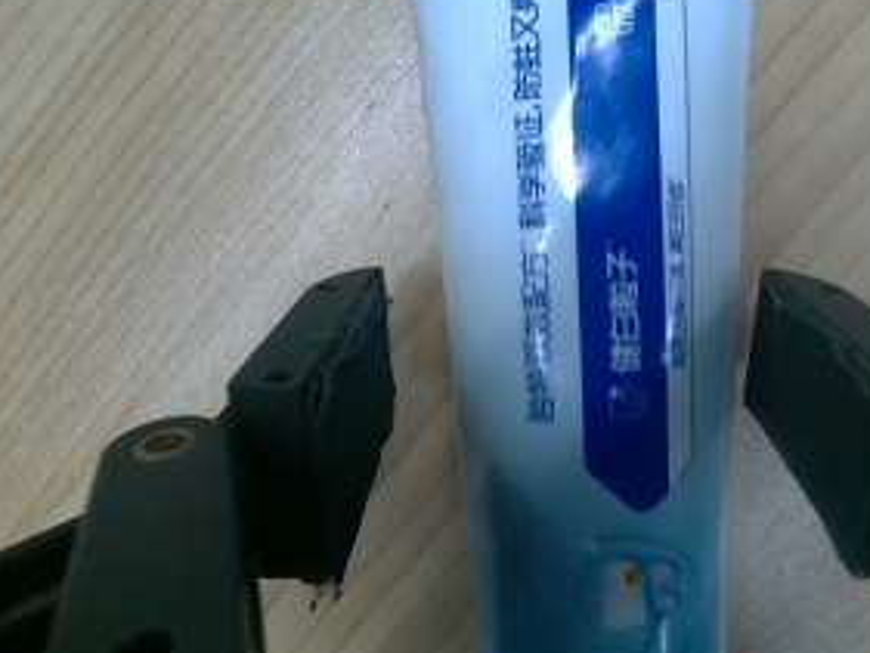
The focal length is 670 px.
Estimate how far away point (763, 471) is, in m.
0.120
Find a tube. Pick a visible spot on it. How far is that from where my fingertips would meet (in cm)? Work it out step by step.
Where the fingertips would meet: at (589, 340), depth ≈ 11.2 cm
Tube: at (586, 51), depth ≈ 7.9 cm
Ahead = object depth - fingertip depth = 7.9 - 11.2 = -3.3 cm
Right of the fingertips ≈ -0.3 cm
Down from the fingertips ≈ -3.4 cm
Distance = sqrt(ahead^2 + right^2 + down^2) = sqrt((-3.3)^2 + (-0.3)^2 + (-3.4)^2) = 4.7 cm
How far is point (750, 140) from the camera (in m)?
0.109
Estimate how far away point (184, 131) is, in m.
0.110
